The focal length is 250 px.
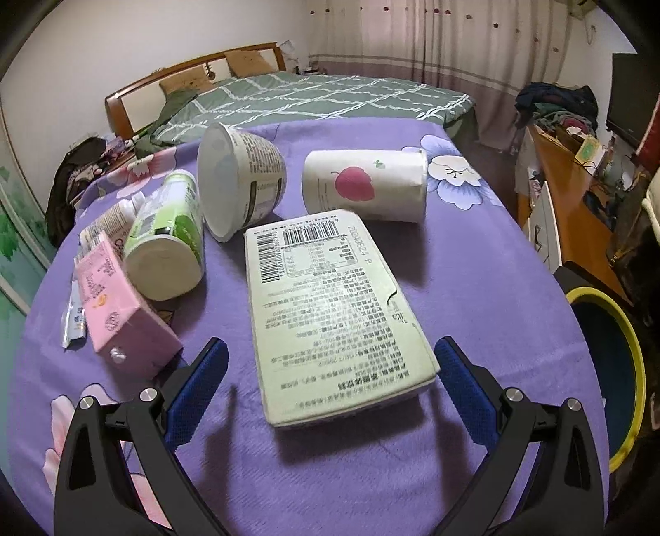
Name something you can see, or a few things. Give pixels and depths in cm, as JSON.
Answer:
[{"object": "purple floral cloth", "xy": [474, 264], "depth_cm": 16.5}]

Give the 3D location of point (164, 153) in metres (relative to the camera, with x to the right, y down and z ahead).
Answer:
(-0.255, -0.184, 0.306)

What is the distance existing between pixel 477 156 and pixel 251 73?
2.290 m

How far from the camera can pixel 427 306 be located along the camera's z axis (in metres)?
0.148

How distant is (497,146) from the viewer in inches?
77.55

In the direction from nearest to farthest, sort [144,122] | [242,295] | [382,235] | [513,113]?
[242,295]
[382,235]
[144,122]
[513,113]

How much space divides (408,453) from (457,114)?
149.9 centimetres

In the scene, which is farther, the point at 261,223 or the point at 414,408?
the point at 261,223

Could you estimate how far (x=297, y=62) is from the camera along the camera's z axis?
234.1 cm

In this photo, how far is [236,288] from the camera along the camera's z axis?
16.5 centimetres

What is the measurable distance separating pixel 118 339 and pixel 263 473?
0.099 m

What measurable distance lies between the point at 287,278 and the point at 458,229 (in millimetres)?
148

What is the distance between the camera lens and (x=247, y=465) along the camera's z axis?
9.4 centimetres

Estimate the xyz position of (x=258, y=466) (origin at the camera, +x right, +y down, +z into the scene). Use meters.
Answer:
(-0.034, 0.096, 0.094)

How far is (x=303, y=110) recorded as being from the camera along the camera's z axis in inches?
40.19

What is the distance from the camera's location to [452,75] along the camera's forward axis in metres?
1.781

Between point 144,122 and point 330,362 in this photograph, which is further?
point 144,122

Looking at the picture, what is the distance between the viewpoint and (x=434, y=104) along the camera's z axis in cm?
106.3
